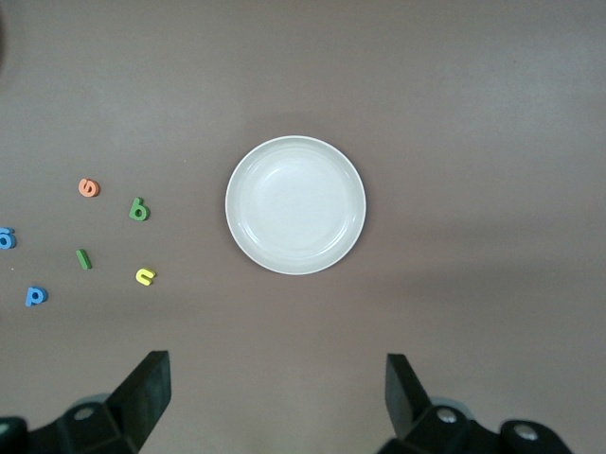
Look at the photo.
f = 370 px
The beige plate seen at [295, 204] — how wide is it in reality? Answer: 0.200m
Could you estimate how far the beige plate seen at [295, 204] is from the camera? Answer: 0.537m
